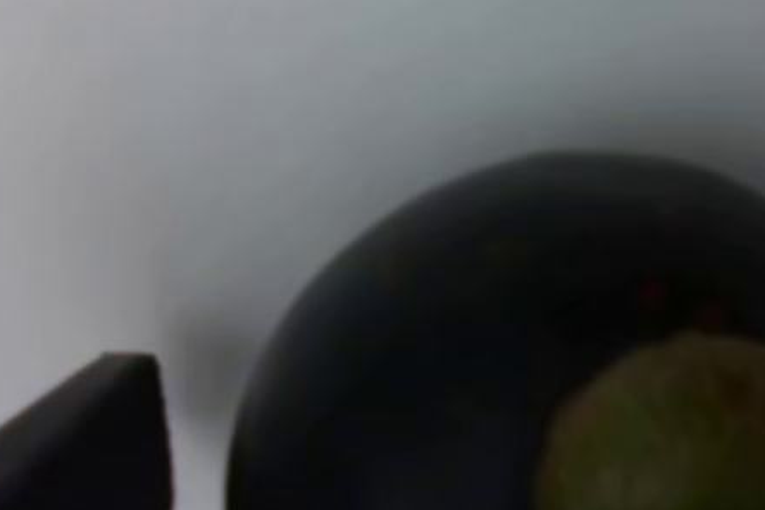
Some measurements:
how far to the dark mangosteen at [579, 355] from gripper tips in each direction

0.0cm right / 2.3cm up / 2.4cm back.

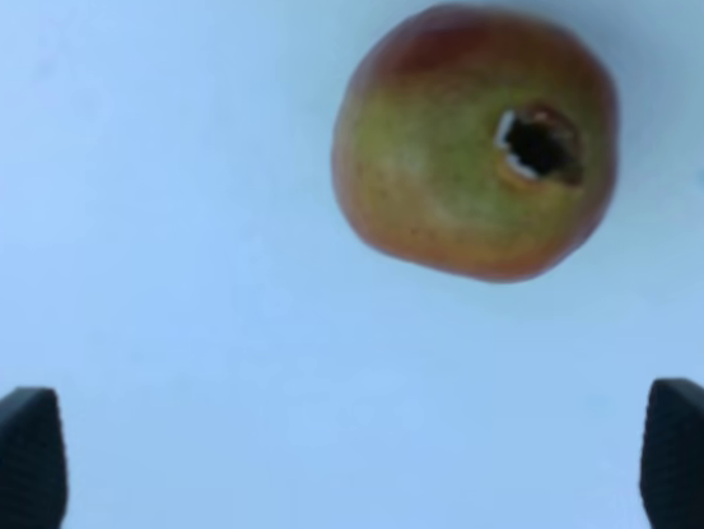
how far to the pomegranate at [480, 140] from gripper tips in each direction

3.1cm right / 2.4cm up / 7.5cm forward.

